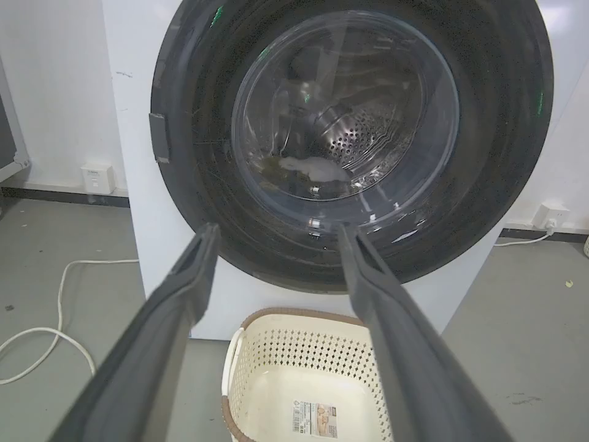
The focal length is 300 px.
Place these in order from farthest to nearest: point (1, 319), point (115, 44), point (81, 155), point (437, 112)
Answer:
point (81, 155) > point (1, 319) > point (437, 112) > point (115, 44)

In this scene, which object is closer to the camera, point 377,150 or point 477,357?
point 377,150

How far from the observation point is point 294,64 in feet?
1.257

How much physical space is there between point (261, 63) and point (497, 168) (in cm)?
33.8

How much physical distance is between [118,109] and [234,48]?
175 mm

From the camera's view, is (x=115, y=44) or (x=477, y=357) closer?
(x=115, y=44)

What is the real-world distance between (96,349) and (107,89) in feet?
2.410

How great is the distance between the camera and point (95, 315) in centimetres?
69.1

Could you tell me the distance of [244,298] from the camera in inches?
22.75

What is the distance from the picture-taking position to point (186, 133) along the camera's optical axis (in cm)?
37.8

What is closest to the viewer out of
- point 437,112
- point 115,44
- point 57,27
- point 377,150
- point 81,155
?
point 115,44

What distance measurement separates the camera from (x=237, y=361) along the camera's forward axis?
1.618 feet

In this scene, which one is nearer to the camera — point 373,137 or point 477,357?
point 373,137

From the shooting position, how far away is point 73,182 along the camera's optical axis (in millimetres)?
1046

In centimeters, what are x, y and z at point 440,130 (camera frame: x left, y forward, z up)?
(-20.4, 42.5, 12.7)

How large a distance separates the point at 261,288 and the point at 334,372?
0.809 ft

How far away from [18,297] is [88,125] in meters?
0.557

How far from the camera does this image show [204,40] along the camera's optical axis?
1.076 ft

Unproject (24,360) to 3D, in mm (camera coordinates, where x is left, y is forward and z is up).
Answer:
(552, 579, -286)

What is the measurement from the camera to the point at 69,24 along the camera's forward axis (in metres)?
0.781

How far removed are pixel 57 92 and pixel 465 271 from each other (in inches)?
47.41

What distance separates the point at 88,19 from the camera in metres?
0.778

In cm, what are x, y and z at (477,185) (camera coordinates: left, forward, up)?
(-24.9, 41.6, 4.9)
